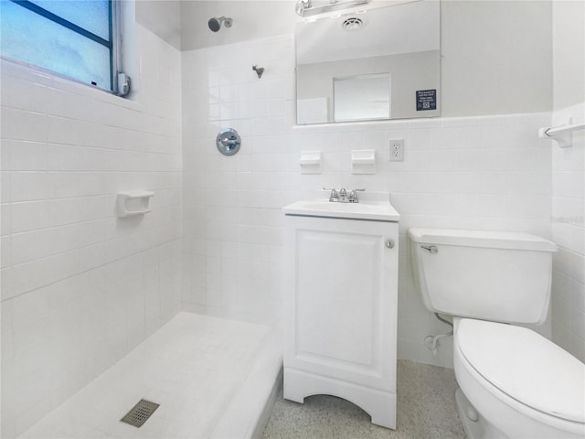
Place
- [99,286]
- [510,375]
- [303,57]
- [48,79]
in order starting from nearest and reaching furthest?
[510,375]
[48,79]
[99,286]
[303,57]

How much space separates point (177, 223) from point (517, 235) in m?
1.97

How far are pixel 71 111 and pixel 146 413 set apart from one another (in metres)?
1.34

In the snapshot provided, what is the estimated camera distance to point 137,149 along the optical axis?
1.55 metres

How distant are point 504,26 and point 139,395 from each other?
2488 millimetres

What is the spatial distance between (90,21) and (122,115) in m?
0.50

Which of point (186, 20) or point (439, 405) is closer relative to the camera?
point (439, 405)

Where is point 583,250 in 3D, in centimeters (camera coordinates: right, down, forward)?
(123, 13, 115)

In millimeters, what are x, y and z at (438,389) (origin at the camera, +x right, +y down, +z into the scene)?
(734, 853, 1376)

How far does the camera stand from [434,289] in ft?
4.19

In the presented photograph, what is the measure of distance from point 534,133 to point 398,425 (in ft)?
4.97

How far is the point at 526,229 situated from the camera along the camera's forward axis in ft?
4.53

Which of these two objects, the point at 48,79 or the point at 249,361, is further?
the point at 249,361

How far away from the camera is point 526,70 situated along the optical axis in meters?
1.35

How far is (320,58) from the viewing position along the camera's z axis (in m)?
1.62

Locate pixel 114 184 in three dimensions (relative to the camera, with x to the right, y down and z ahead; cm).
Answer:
(-92, -18, 142)

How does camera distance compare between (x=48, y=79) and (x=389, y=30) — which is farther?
(x=389, y=30)

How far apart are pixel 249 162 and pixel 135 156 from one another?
647 millimetres

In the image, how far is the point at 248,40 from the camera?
1740mm

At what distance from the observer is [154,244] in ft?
5.60

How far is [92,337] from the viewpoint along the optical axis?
1.32 metres

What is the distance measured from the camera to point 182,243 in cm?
197

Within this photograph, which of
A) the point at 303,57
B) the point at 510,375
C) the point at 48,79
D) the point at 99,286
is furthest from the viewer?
the point at 303,57
